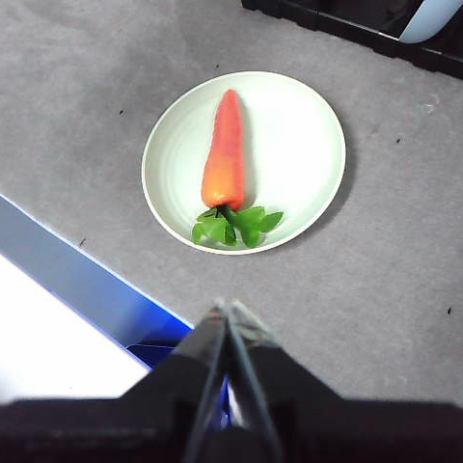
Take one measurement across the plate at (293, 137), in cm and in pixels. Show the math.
Actual span ≈ 19.4 cm
Edges: (142, 163), (344, 163)
Span in pixels = 344 - 142 = 202 px
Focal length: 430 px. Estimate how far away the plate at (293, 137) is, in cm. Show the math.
Distance from the camera = focal length * actual span / span in pixels = 430 * 19.4 / 202 = 41.3 cm
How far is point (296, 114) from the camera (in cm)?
43.7
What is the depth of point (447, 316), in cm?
35.6
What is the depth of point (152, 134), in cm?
44.2
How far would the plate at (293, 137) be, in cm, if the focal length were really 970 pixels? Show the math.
Distance from the camera = focal length * actual span / span in pixels = 970 * 19.4 / 202 = 93.2 cm
